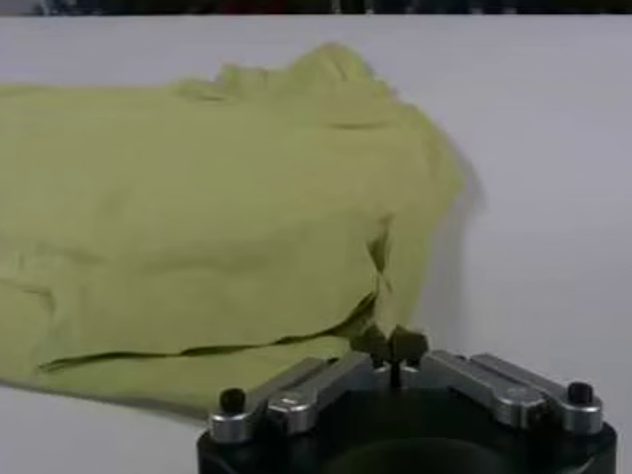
The shirt seen at 130,200 lies at roughly 37.3 centimetres from the camera.
Of the spot at pixel 161,133 and the spot at pixel 101,3, the shallower in depth is the spot at pixel 161,133.
The distance from the camera to the spot at pixel 173,468 is 24.0 centimetres.
The 3D distance between the spot at pixel 130,359 and the shirt seen at 130,200 comes to 13.3 centimetres.
The picture puts the spot at pixel 233,93 at a depth of 47.9 centimetres.
From where the picture was taken, the spot at pixel 120,171 is about 40.3 centimetres away.
